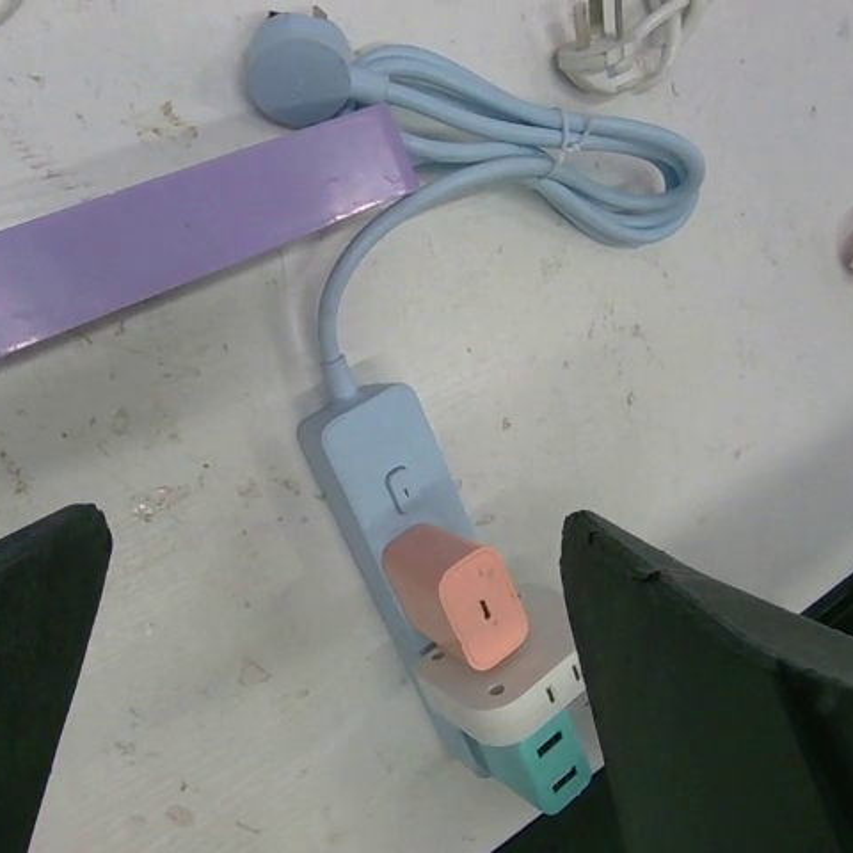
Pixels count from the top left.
Prompt: Suppose the orange plug is dragged straight away from the lilac strip at (160, 223). Which way does it move in the camera's view, left or right?
Response: right

Prompt: When shrinking the frame from the right edge only, which survives the crop longest, the lilac strip at (160, 223) or the orange plug?
Response: the lilac strip

